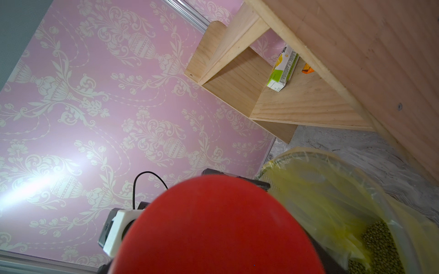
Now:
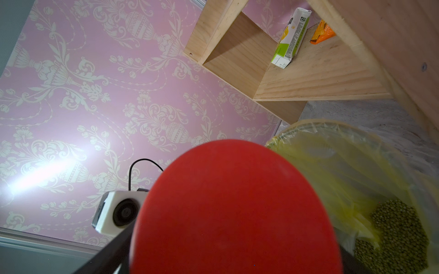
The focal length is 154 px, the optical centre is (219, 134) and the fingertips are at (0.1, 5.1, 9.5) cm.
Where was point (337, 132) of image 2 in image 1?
[327, 163]
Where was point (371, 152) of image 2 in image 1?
[357, 184]
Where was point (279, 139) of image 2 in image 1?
[274, 163]
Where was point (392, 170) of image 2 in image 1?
[374, 204]
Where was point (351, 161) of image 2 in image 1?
[341, 188]
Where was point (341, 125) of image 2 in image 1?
[330, 157]
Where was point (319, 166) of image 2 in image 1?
[313, 189]
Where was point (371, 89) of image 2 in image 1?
[356, 121]
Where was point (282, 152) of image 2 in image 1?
[278, 175]
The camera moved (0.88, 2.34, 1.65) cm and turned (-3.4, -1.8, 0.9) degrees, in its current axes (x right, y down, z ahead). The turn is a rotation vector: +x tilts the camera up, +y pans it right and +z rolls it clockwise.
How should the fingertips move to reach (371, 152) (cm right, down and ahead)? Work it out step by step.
Same point in image 1: (357, 184)
Lens distortion: small
With the camera's turn undone = (357, 184) rotated by (3.4, 1.8, -0.9) degrees = (364, 173)
Shift in y = 173 - 152 = 21 px
Pixels from centre = 173 - 134 = 39 px
Depth = (focal length * move down - pixels from centre * move ahead) / shift = (154 * 2.34 - 39 * 1.65) / 21 = (360.36 - 64.35) / 21 = 296.01 / 21 = 14.1 cm
Right of the camera = (x - centre x) * depth / focal length = (371 - 219) * 14.1 / 154 = 13.9 cm
Down from the camera = (y - centre y) * depth / focal length = (152 - 134) * 14.1 / 154 = 1.6 cm
Offset = (right, down, depth) - fingertips = (13.9, 1.6, 14.1) - (0.1, 5.1, 9.5) = (13.8, -3.5, 4.6) cm
Is that point where the fingertips would close? no
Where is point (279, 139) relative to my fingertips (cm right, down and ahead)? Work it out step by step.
Same point in image 1: (274, 163)
Lens distortion: small, but non-square pixels can throw off triangulation
Estimated depth: about 25.8 cm
Right of the camera: about 9.9 cm
Down from the camera: about 0.7 cm
Offset = (right, down, depth) - fingertips = (9.9, 0.7, 25.8) - (0.1, 5.1, 9.5) = (9.8, -4.4, 16.3) cm
Is that point where the fingertips would close? no
